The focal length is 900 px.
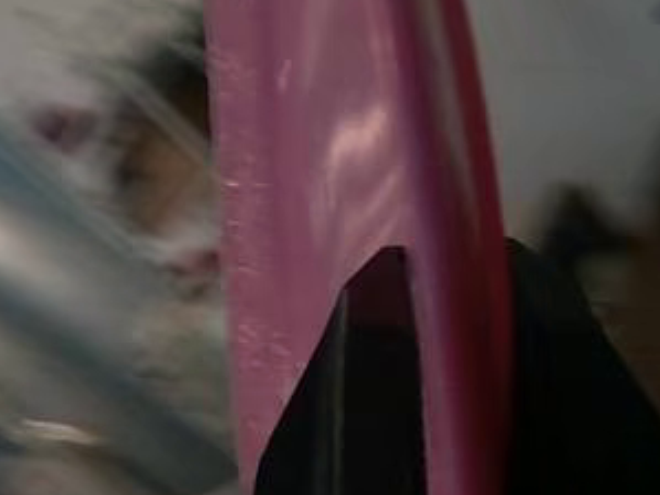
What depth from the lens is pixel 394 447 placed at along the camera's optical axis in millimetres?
70

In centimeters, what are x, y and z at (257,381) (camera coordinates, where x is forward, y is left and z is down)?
(21.1, 1.7, 3.1)

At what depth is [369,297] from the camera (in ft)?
0.260

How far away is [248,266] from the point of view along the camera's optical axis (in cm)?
21.1

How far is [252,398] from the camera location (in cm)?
21.3

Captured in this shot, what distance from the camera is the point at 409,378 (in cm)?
7.3

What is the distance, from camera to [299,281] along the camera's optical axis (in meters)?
0.191

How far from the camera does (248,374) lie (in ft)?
0.706

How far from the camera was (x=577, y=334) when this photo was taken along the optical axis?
76mm

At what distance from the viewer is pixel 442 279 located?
74 millimetres

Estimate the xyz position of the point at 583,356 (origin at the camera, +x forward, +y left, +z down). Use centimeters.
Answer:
(7.5, -2.1, 0.9)
